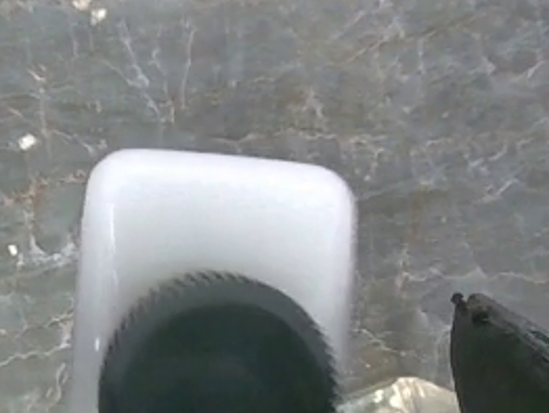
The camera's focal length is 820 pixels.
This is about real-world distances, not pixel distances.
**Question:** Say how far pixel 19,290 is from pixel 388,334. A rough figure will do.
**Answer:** Approximately 13 centimetres.

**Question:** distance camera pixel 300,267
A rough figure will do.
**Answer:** Approximately 13 centimetres.

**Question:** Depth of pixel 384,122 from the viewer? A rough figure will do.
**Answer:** Approximately 31 centimetres.

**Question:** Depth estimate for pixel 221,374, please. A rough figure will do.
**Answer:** Approximately 11 centimetres.

